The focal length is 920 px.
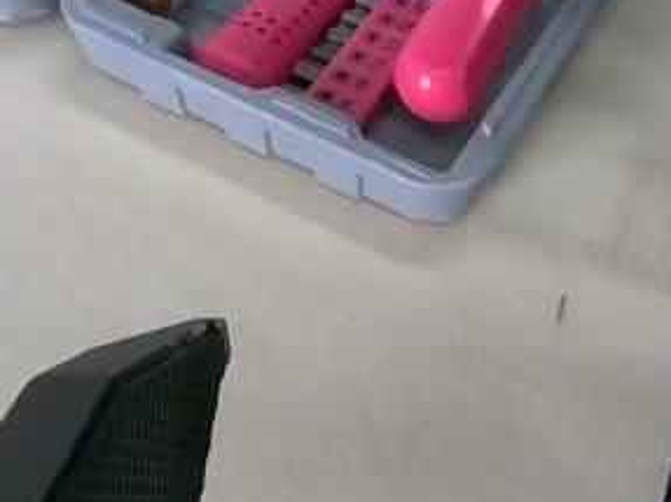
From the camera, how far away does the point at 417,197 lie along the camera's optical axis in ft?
0.68

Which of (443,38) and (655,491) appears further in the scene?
(443,38)

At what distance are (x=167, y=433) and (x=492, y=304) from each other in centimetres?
13.7

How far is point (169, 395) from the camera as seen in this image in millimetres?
85

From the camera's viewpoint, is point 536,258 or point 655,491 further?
point 536,258

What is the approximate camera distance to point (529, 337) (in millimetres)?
207

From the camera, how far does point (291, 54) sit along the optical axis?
0.23 meters

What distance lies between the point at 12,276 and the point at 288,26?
90mm

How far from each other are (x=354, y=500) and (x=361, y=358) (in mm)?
32

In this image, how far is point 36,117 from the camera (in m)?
0.24

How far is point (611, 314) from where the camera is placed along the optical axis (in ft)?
0.69

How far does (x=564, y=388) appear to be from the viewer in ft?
0.66

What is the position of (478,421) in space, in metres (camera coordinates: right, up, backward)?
(0.031, -0.037, -0.196)

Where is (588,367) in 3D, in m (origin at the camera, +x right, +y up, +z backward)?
(0.058, -0.027, -0.203)

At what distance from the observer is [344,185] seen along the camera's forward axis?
22.1cm

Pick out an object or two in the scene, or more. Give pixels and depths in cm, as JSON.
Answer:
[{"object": "open tool case", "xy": [400, 180], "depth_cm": 20.6}]

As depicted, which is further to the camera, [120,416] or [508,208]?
[508,208]
